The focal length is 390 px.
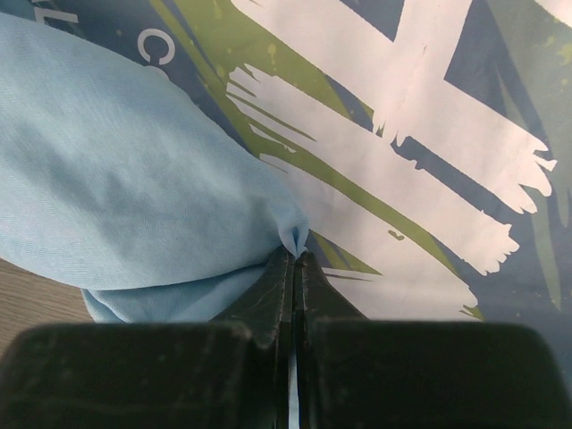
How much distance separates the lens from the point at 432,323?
0.113 ft

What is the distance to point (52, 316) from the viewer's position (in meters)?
0.21

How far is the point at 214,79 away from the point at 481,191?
0.10m

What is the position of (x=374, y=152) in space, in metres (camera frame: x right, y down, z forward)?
(0.030, -0.021, 0.128)

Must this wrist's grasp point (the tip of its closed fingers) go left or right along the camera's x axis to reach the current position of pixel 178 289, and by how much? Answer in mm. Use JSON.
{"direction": "left", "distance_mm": 41}

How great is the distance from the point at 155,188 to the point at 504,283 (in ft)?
0.42

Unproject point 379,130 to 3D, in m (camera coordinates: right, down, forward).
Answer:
(0.030, -0.027, 0.124)

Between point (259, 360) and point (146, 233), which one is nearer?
point (259, 360)

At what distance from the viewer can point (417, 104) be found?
11.8cm

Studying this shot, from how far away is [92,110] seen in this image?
119 mm

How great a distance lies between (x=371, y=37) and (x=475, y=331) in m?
0.10

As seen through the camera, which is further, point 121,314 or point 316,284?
point 121,314

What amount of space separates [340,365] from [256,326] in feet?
0.16

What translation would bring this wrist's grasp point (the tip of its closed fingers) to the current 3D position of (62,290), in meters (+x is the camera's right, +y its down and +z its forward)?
(-0.116, 0.021, 0.048)

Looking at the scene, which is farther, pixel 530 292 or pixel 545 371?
pixel 530 292

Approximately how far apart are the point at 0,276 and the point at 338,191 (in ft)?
0.60

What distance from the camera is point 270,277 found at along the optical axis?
0.367 ft

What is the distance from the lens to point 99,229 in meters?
0.13

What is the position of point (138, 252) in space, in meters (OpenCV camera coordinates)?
(-0.049, 0.013, 0.130)

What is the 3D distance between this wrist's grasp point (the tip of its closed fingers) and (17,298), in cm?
15.9

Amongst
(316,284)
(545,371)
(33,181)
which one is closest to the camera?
(545,371)

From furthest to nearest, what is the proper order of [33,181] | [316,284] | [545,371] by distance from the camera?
1. [33,181]
2. [316,284]
3. [545,371]

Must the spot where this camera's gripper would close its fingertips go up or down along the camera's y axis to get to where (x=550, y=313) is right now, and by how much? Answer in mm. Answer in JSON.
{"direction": "down", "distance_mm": 19}

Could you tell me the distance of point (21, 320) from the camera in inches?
8.56

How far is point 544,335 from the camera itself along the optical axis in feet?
0.47

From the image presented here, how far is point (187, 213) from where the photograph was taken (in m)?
0.13

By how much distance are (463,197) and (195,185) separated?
0.09 meters
